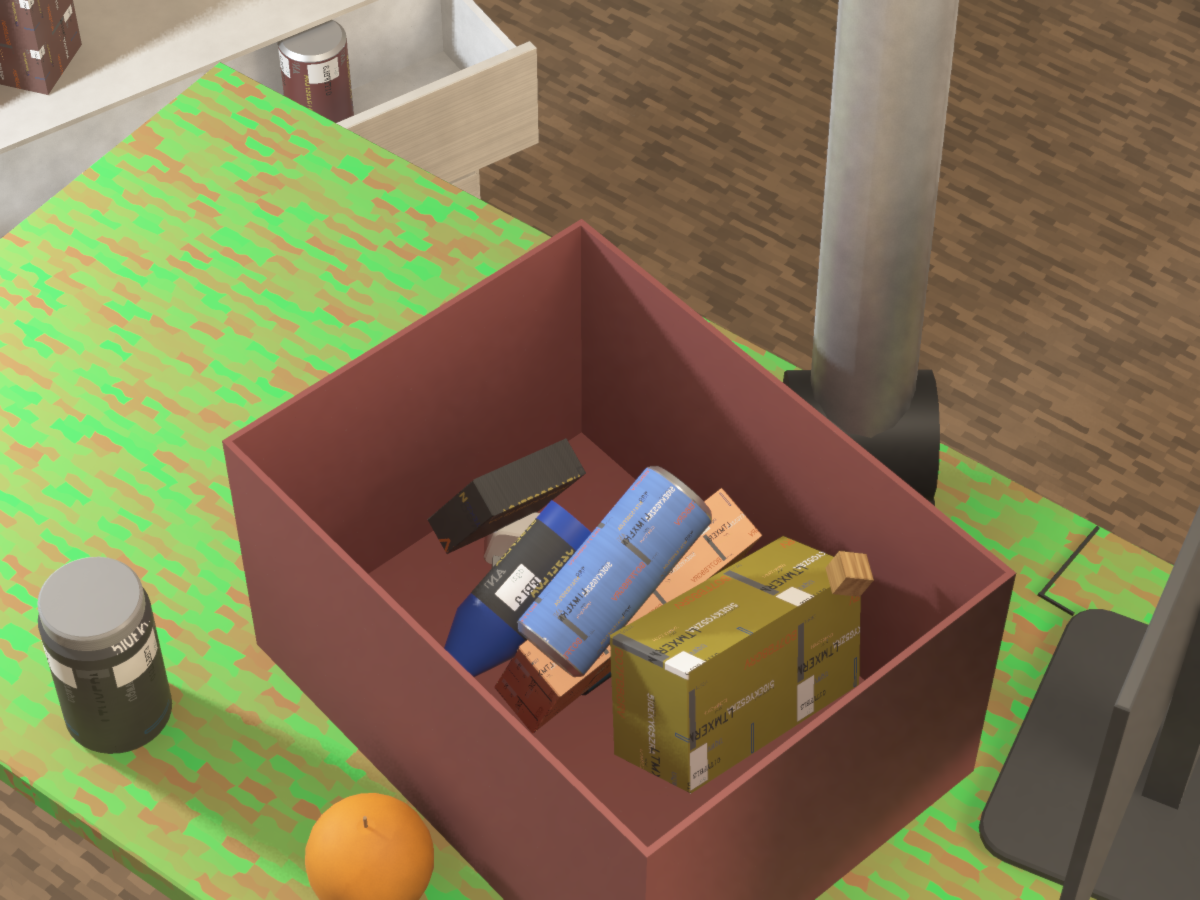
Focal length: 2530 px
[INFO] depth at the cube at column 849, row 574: 158 cm.
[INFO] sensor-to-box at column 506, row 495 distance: 168 cm.
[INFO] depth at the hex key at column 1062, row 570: 180 cm.
